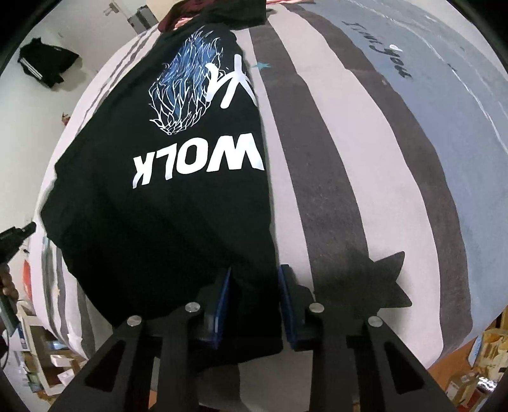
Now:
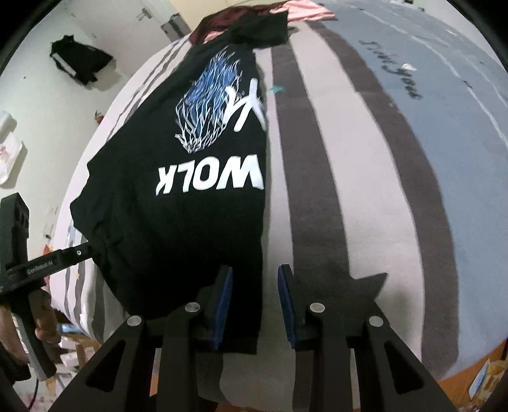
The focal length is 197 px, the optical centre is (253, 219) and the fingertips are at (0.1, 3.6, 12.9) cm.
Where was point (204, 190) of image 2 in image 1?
[191, 173]
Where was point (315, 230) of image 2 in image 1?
[327, 212]
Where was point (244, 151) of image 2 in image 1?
[236, 129]
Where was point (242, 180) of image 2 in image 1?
[239, 161]
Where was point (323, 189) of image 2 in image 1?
[330, 168]
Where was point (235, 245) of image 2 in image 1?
[235, 236]
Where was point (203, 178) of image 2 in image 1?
[189, 162]
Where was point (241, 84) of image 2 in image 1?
[223, 60]
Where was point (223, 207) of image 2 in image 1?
[218, 192]
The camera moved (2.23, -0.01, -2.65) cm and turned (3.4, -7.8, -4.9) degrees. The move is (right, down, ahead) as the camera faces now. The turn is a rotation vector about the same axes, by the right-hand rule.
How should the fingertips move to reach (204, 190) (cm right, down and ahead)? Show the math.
In image 1: (191, 173)
Lens distortion: small
Without the rotation = (191, 173) rotated by (-3.4, 7.8, 4.9) degrees = (223, 183)
Parallax in x = 223 - 204 = 19 px
Pixels from centre = 223 - 253 = -30 px
Depth = (focal length * move right - pixels from centre * move ahead) / parallax = (197 * 2.23 - (-30) * (-2.65)) / 19 = (439.31 - 79.5) / 19 = 359.81 / 19 = 18.9 cm
Right of the camera ≈ -4.8 cm
Down from the camera ≈ -2.9 cm
From the fingertips = (right, down, depth) - fingertips = (-4.8, -2.9, 18.9) - (0.1, 3.6, 12.9) = (-4.9, -6.5, 6.0) cm
Between the fingers? no
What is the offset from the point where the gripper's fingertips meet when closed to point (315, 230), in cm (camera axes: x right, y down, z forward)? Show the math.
In image 1: (327, 212)
Lens distortion: small
Without the rotation = (327, 212) rotated by (-3.4, 7.8, 4.9) degrees = (359, 232)
Parallax in x = 359 - 315 = 44 px
Pixels from centre = 359 - 253 = 106 px
Depth = (focal length * move right - pixels from centre * move ahead) / parallax = (197 * 2.23 - 106 * (-2.65)) / 44 = (439.31 - (-280.9)) / 44 = 720.21 / 44 = 16.4 cm
Right of the camera ≈ 5.4 cm
Down from the camera ≈ 1.0 cm
From the fingertips = (right, down, depth) - fingertips = (5.4, 1.0, 16.4) - (0.1, 3.6, 12.9) = (5.3, -2.6, 3.5) cm
Between the fingers? no
